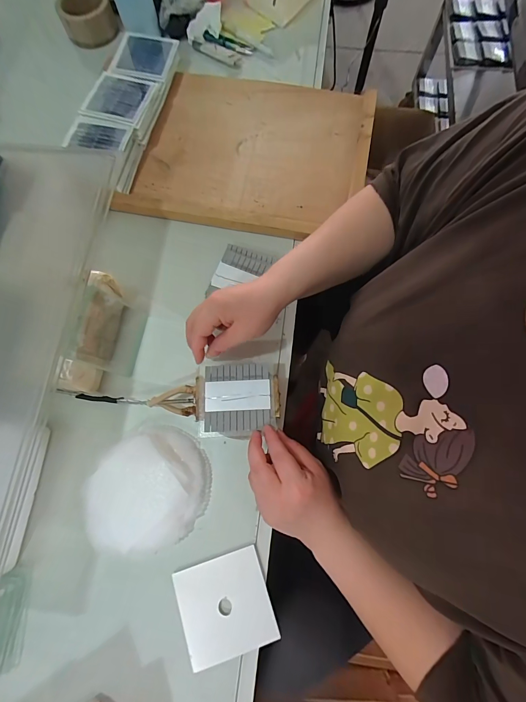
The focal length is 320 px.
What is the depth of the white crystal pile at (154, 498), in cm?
38.2
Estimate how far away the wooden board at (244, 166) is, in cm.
52.8
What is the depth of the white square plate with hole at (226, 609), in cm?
36.1
